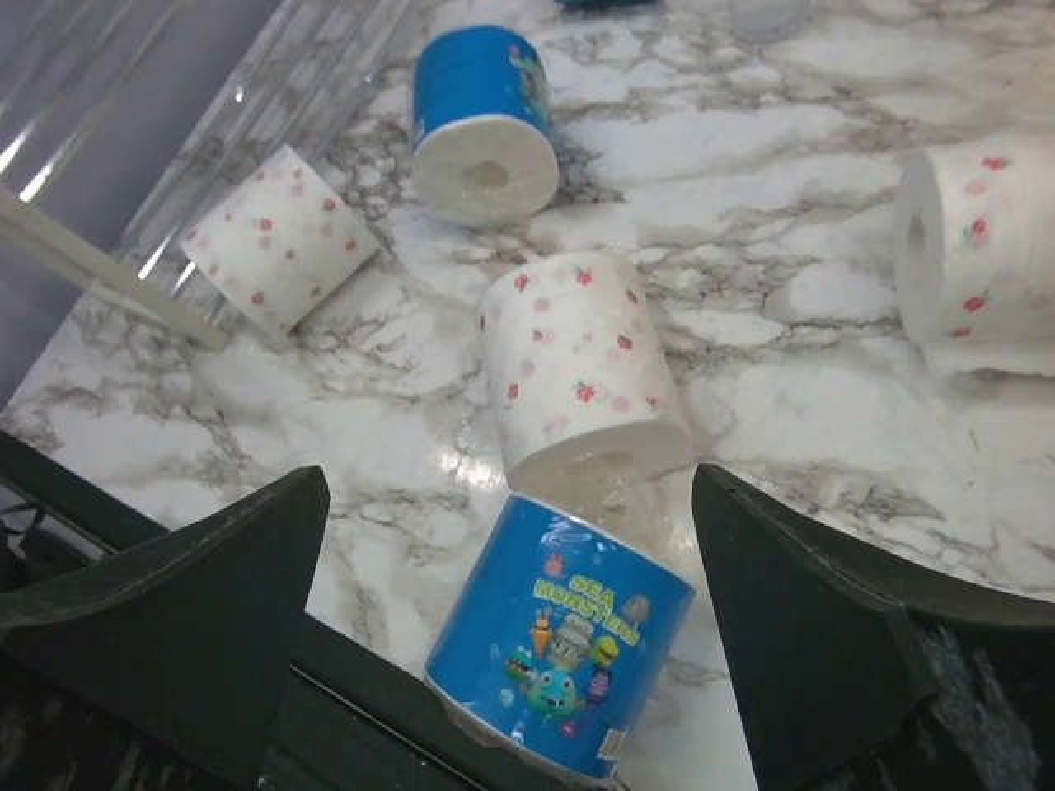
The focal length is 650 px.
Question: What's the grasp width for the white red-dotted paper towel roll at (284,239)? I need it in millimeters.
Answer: 113

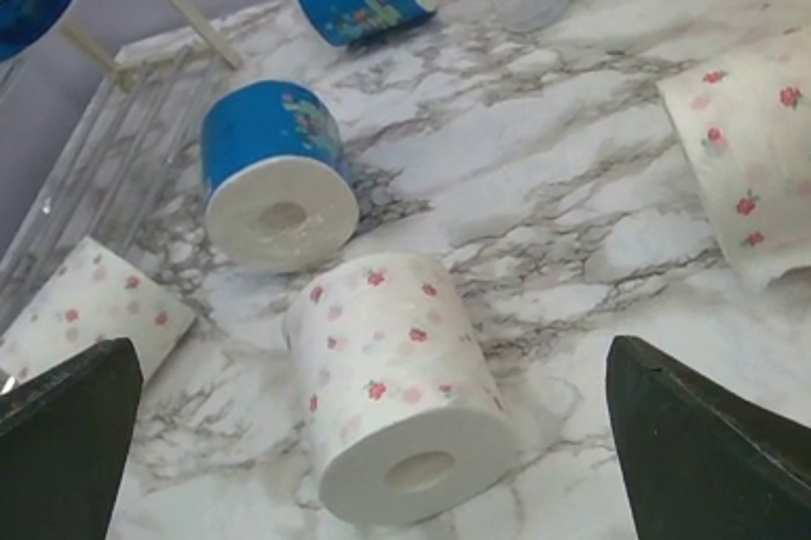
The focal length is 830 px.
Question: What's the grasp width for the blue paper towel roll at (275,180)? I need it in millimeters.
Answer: 99

